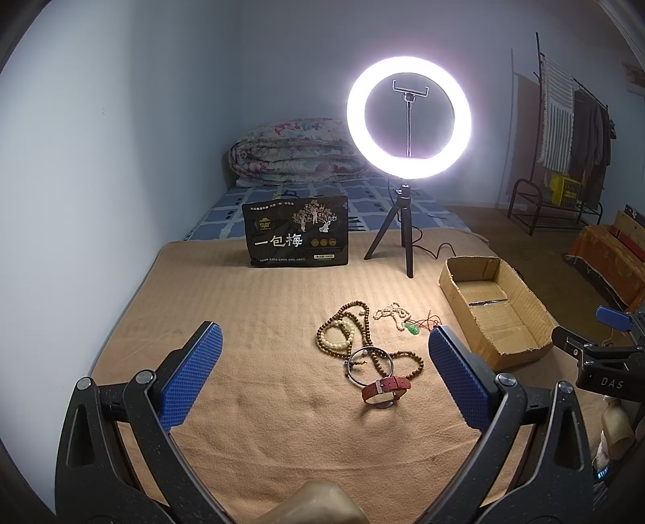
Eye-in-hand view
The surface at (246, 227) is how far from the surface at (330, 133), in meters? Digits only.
0.812

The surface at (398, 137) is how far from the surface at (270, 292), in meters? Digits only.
0.410

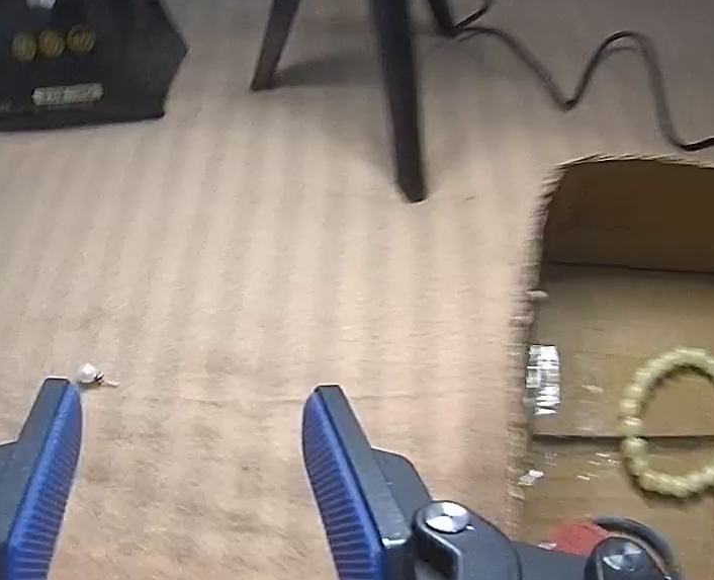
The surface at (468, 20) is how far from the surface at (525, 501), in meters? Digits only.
0.287

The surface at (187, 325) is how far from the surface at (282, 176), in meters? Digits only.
0.093

